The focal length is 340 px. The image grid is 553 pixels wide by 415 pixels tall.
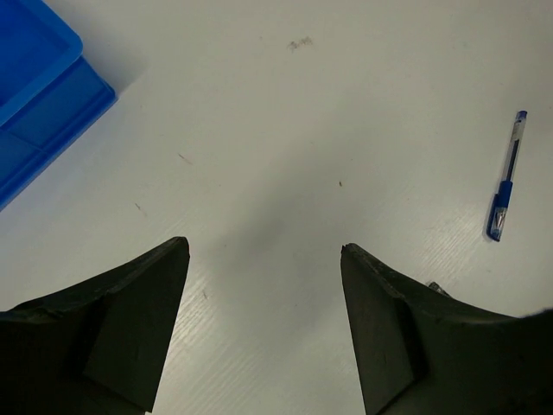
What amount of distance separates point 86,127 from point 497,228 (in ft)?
1.40

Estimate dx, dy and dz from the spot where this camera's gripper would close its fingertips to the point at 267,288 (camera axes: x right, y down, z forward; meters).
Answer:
(-0.003, 0.058, 0.177)

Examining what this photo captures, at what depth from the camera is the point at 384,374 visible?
3.46 inches

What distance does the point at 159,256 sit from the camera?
120mm

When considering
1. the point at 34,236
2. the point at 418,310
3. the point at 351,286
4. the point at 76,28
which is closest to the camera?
the point at 418,310

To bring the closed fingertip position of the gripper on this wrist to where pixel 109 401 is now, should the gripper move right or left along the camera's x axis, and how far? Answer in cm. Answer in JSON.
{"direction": "left", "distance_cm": 3.6}

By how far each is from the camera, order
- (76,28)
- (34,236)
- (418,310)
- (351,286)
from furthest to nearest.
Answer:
(76,28)
(34,236)
(351,286)
(418,310)

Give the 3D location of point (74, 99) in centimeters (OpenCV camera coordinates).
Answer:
(-17.6, -9.7, 29.3)

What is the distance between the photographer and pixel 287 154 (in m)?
0.34

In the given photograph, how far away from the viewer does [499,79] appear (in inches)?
14.88

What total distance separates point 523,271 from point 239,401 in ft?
1.04

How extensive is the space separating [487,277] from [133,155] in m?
0.38

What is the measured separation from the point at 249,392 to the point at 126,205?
0.692ft

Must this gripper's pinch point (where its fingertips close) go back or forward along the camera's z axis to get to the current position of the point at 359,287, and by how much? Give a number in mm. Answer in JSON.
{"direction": "back", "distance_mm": 35}

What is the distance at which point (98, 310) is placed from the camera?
0.256ft

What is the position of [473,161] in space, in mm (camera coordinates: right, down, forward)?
(211, -53, 362)

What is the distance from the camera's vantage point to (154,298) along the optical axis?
111 millimetres

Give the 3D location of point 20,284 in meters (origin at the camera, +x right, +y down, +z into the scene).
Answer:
(-0.234, 0.068, 0.307)

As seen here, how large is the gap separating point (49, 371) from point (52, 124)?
0.30m

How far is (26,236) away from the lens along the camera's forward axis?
12.31 inches

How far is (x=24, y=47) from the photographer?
1.083ft

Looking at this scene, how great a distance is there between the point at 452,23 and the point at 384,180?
20.4 cm

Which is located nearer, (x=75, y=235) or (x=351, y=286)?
(x=351, y=286)

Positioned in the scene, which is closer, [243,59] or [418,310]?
[418,310]

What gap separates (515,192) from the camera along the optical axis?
0.36m

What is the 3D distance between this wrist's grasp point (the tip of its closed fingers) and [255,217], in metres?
0.18
